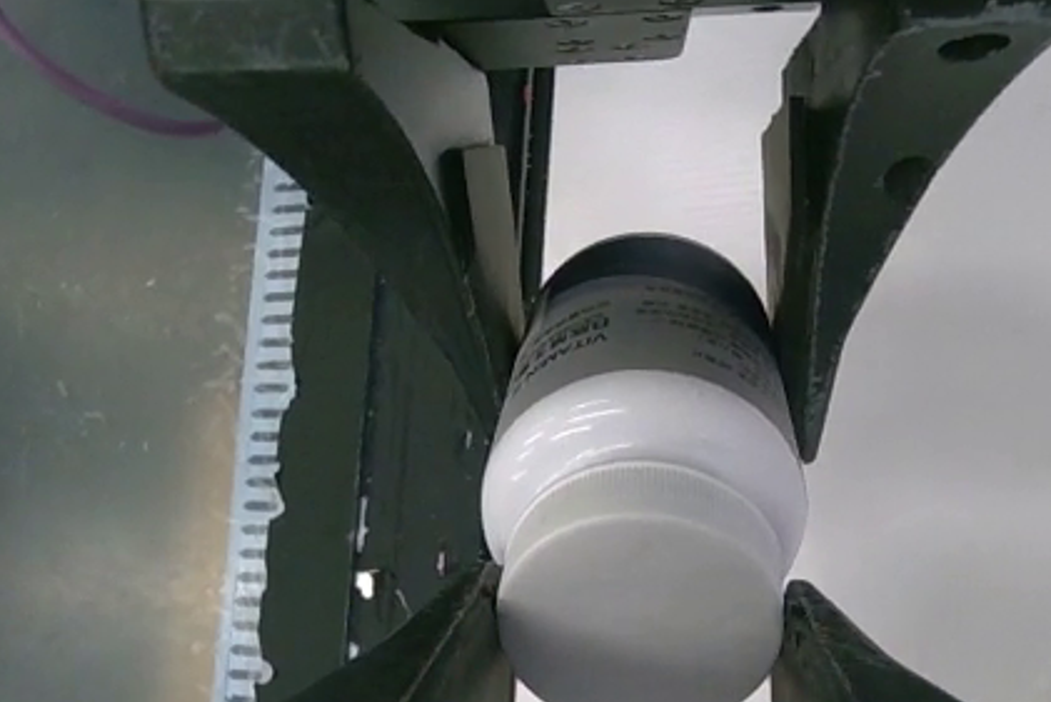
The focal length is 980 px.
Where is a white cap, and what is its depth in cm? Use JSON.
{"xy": [640, 590], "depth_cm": 12.7}
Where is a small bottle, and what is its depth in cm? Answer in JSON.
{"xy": [645, 503], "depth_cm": 12.3}
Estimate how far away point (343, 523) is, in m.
0.434
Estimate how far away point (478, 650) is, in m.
0.121
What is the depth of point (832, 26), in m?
0.135
